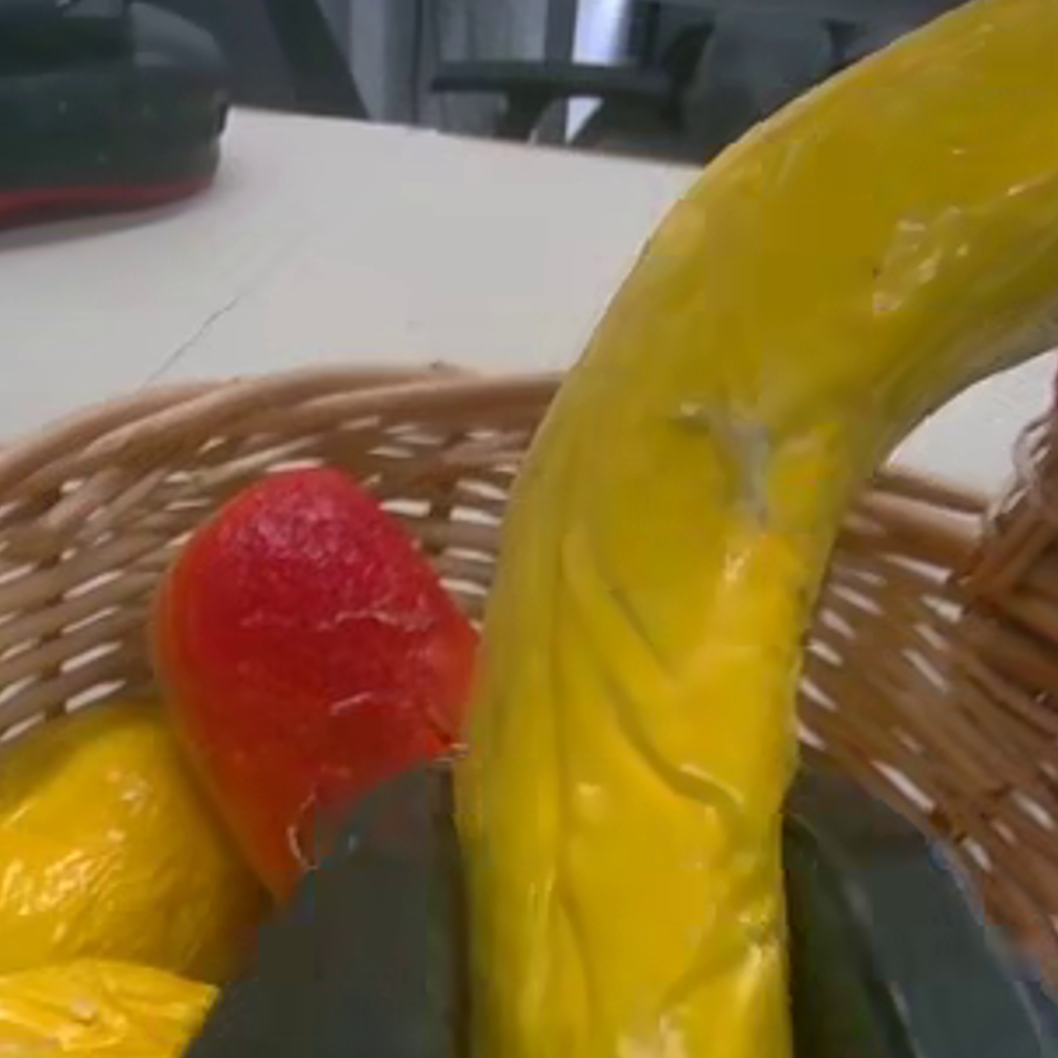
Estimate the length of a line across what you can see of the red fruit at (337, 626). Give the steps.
Real size ≈ 4.6 cm
Opposite edges: (190, 750), (423, 555)
Size in the image = sqrt((423 - 190)^2 + (750 - 555)^2) = 304 px
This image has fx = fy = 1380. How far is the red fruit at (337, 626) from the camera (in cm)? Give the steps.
Distance from the camera = focal length * real size / size in the image = 1380 * 4.6 / 304 = 20.9 cm
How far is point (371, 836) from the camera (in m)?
0.08
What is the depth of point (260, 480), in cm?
21.8
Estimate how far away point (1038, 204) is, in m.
0.09
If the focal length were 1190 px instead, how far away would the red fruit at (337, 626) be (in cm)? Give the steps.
Distance from the camera = focal length * real size / size in the image = 1190 * 4.6 / 304 = 18.0 cm
